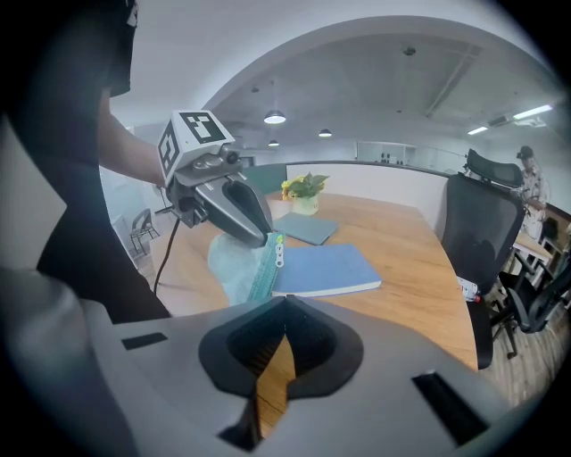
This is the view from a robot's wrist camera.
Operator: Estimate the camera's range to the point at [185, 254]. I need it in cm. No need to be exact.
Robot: 36
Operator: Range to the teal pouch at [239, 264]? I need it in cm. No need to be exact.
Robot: 17
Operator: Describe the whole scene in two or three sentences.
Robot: A wrist or hand-held gripper camera looks over a wooden table in a bright office, where a second gripper with black-and-white markers is at a translucent teal pouch. A blue book, a grey-green flat item and a pot of yellow flowers are also on the table. Black office chairs and a person in a cap are off to the right, and someone in dark clothes stands close on the left.
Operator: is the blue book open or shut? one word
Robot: Shut
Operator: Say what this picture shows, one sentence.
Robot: A fisheye view from a gripper at a wooden office table, with another marker-tagged gripper at a teal pouch next to a blue book.
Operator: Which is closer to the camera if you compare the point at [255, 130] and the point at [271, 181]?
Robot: point at [271, 181]
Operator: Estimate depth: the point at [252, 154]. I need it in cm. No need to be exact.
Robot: 537
